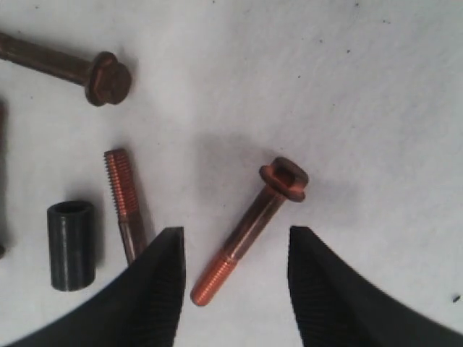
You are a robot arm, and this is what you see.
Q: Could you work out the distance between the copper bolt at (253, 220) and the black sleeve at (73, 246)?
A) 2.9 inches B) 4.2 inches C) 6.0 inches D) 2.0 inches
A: A
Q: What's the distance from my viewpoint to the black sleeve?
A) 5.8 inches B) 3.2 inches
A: A
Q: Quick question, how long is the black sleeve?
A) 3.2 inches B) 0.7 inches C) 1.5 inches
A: C
